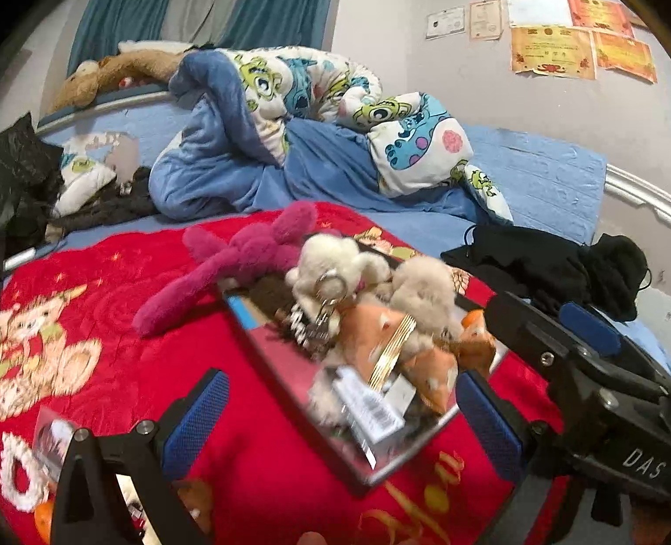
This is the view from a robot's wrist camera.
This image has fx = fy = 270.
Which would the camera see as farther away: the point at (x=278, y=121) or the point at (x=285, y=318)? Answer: The point at (x=278, y=121).
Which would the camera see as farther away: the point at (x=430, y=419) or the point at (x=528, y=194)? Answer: The point at (x=528, y=194).
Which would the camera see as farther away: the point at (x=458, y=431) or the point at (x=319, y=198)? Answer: The point at (x=319, y=198).
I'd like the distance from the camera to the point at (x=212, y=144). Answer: 61.8 cm.
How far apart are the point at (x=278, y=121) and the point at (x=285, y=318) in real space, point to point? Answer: 71.7 cm.
